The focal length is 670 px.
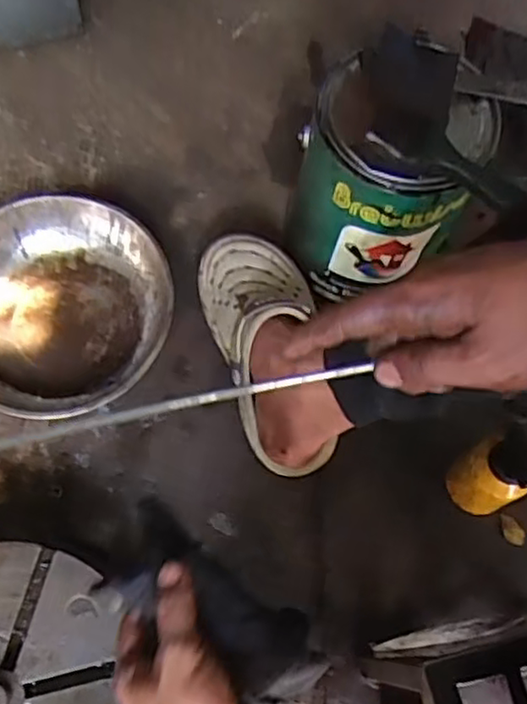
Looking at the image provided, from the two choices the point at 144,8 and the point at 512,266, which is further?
the point at 144,8

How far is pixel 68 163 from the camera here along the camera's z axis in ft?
3.033

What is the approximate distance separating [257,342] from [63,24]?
616mm

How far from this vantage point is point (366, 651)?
24.62 inches

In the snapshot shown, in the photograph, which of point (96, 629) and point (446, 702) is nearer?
point (446, 702)

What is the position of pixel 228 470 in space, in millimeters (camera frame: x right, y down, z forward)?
(-37, 128, 712)

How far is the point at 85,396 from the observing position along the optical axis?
73.2 cm

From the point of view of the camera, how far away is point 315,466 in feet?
2.315

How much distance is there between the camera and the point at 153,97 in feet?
3.222

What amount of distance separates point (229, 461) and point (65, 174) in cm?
45.5

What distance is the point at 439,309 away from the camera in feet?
1.014

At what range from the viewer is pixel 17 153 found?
91.4cm

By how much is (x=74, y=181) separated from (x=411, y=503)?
0.590 m

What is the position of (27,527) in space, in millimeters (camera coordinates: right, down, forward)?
(-243, 179, 658)

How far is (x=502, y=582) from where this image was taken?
0.671 m

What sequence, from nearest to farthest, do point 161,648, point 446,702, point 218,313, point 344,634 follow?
point 161,648 < point 446,702 < point 344,634 < point 218,313

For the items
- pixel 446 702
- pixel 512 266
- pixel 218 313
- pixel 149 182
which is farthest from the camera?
pixel 149 182

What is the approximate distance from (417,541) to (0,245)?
22.68 inches

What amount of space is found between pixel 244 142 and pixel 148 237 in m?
0.237

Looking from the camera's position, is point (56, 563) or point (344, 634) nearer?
point (56, 563)

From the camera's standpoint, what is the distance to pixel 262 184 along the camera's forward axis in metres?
0.910

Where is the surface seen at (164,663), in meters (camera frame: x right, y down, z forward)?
(-0.051, 0.163, 0.330)

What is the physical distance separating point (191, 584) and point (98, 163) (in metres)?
0.695
